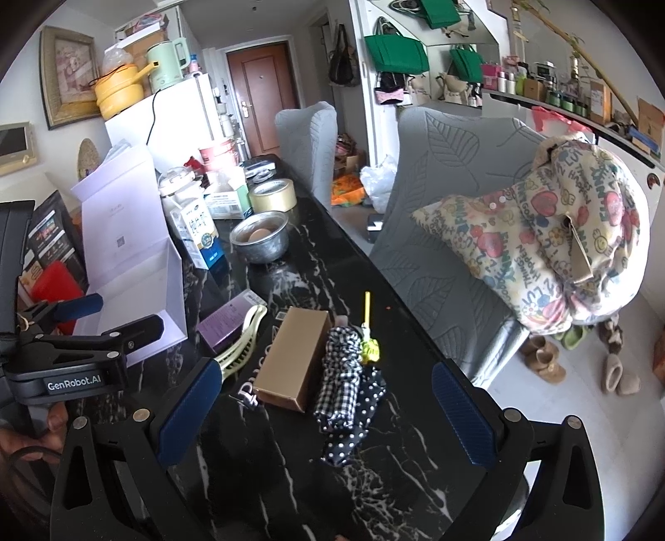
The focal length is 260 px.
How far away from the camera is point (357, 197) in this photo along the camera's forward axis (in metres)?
1.974

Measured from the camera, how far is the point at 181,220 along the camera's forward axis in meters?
0.352

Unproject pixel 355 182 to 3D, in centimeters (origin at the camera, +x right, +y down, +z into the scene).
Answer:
(24.0, -85.0, 202.8)

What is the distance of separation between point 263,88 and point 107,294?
3841 mm

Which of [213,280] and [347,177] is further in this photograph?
[347,177]

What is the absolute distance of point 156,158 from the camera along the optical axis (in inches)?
32.09

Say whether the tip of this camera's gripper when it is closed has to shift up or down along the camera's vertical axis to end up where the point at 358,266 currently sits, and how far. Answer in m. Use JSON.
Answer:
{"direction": "up", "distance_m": 0.063}

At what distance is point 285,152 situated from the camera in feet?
2.805

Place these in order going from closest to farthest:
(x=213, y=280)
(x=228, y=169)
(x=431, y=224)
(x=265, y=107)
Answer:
(x=431, y=224), (x=213, y=280), (x=228, y=169), (x=265, y=107)

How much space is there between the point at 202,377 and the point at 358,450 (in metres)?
0.167

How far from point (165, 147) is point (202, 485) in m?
1.147

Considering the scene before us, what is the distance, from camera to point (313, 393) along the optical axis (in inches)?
8.87

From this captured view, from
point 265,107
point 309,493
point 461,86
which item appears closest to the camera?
point 309,493

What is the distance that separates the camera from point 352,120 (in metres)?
2.028

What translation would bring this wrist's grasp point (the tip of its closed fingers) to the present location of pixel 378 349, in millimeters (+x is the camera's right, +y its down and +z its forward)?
(50, 28, 115)

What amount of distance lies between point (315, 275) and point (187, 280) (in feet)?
0.762

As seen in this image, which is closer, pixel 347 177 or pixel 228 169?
pixel 228 169

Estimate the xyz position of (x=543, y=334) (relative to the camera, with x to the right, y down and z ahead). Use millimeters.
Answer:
(301, 70, 256)

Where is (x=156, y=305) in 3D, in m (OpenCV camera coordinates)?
(-0.289, 0.036, 0.364)

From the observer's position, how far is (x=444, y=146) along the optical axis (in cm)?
38.7

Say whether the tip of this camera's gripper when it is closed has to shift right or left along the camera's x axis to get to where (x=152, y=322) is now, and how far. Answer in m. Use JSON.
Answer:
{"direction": "left", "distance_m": 0.120}

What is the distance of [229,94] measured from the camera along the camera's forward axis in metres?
2.657

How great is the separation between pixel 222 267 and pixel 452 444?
1.365 ft

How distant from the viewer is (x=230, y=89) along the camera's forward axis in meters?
2.633

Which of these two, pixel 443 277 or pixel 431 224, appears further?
pixel 443 277

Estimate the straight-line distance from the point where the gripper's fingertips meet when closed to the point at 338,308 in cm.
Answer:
18.6

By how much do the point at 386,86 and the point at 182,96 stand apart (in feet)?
4.686
